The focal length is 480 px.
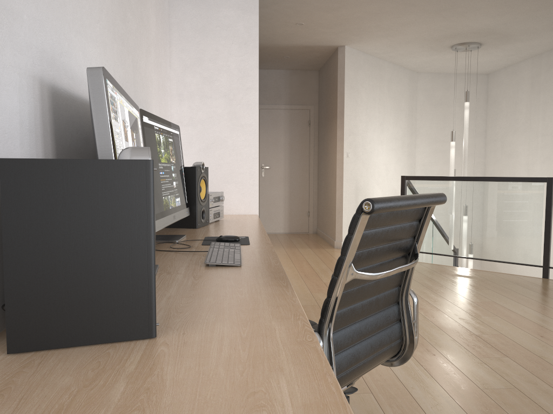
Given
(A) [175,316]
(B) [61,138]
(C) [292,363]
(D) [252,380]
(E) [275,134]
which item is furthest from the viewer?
(E) [275,134]

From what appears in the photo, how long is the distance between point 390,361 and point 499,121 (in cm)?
720

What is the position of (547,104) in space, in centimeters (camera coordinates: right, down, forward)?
(371, -141, 656)

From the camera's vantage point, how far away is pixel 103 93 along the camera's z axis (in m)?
1.03

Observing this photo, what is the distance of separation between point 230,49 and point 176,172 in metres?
1.34

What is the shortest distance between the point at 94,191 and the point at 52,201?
68mm

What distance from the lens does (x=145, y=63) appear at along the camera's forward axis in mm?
2367

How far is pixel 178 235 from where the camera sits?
2.19 m

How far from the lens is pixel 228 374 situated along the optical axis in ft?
2.38

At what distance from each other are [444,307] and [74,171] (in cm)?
345

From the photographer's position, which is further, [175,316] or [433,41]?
[433,41]

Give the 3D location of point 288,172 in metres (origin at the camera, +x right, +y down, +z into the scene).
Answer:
(0.20, -0.58, 7.95)

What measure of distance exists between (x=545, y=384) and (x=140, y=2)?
2.71 meters

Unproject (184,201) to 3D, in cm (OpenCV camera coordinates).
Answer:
(-46, -3, 238)

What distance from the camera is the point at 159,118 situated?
2030 mm

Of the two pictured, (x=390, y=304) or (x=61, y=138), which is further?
(x=390, y=304)

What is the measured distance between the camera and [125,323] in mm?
855

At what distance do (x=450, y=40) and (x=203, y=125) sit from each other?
4.14 meters

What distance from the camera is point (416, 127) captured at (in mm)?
8058

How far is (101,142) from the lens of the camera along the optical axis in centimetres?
104

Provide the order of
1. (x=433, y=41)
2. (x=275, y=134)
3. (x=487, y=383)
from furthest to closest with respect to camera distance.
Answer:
1. (x=275, y=134)
2. (x=433, y=41)
3. (x=487, y=383)

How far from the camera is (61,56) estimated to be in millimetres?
1231

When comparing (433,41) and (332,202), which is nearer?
(433,41)
